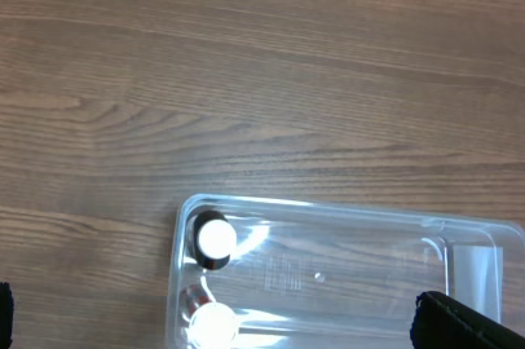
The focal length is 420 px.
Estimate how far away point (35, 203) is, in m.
0.423
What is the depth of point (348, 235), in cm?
45.8
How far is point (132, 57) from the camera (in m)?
0.468
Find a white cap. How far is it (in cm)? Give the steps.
Position in the image: (216, 233)
Opposite edges: (216, 220), (216, 259)
Apparent size = 259 - 220 = 39 px
True size: about 3.0 cm
Distance from the camera = focal length * true size / apparent size = 420 * 3.0 / 39 = 32.3 cm
